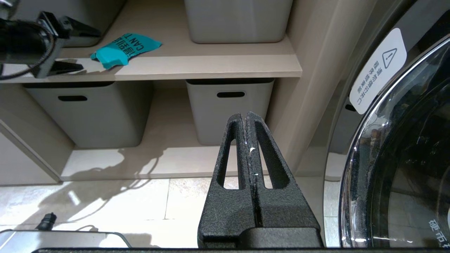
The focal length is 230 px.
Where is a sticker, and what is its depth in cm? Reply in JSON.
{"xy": [385, 63], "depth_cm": 24.8}
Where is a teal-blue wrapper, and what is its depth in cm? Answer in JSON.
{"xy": [133, 44], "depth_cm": 51.2}
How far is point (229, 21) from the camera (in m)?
0.507
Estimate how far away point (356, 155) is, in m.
0.312
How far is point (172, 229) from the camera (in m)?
0.679
